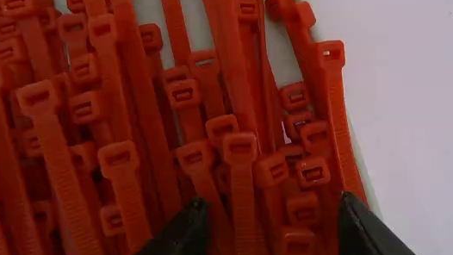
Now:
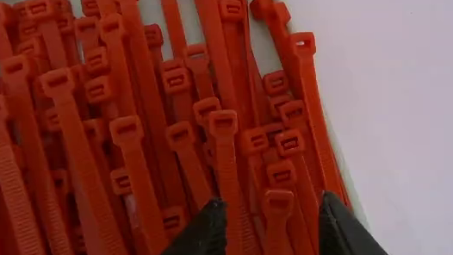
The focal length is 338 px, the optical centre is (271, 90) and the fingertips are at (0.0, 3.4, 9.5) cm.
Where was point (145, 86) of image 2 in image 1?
[142, 102]
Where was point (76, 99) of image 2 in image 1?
[60, 118]
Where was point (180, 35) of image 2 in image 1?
[183, 37]
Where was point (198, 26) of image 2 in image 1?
[206, 27]
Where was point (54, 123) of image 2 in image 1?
[34, 148]
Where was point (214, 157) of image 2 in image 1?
[229, 189]
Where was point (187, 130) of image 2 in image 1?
[200, 152]
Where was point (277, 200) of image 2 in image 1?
[296, 244]
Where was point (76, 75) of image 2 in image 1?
[60, 87]
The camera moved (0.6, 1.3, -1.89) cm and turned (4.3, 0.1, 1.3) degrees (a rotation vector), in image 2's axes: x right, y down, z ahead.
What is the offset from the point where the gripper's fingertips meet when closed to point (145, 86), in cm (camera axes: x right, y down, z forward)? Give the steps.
In image 1: (142, 102)
Lens distortion: small
Without the rotation = (142, 102) rotated by (-4.3, -0.1, -1.3) degrees = (141, 130)
Parallax in y = 130 - 86 = 44 px
Pixels from centre = 130 - 90 = 40 px
Depth = (focal length * move down - pixels from centre * move ahead) / parallax = (338 * 1.3 - 40 * (-1.89)) / 44 = (439.4 - (-75.6)) / 44 = 515 / 44 = 11.7 cm
Right of the camera = (x - centre x) * depth / focal length = (145 - 271) * 11.7 / 338 = -4.4 cm
Down from the camera = (y - centre y) * depth / focal length = (86 - 90) * 11.7 / 338 = -0.1 cm
Offset = (right, down, depth) - fingertips = (-4.4, -0.1, 11.7) - (0.0, 3.4, 9.5) = (-4.4, -3.5, 2.2) cm
Is that point where the fingertips would close? no
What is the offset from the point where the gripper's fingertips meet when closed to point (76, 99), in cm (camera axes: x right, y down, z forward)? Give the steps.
In image 1: (60, 118)
Lens distortion: small
Without the rotation = (60, 118) rotated by (-4.3, -0.1, -1.3) degrees = (58, 149)
Parallax in y = 149 - 99 = 50 px
Pixels from centre = 149 - 90 = 59 px
Depth = (focal length * move down - pixels from centre * move ahead) / parallax = (338 * 1.3 - 59 * (-1.89)) / 50 = (439.4 - (-111.51)) / 50 = 550.91 / 50 = 11.0 cm
Right of the camera = (x - centre x) * depth / focal length = (76 - 271) * 11.0 / 338 = -6.3 cm
Down from the camera = (y - centre y) * depth / focal length = (99 - 90) * 11.0 / 338 = 0.3 cm
Offset = (right, down, depth) - fingertips = (-6.3, 0.3, 11.0) - (0.0, 3.4, 9.5) = (-6.3, -3.1, 1.5) cm
Is that point where the fingertips would close? no
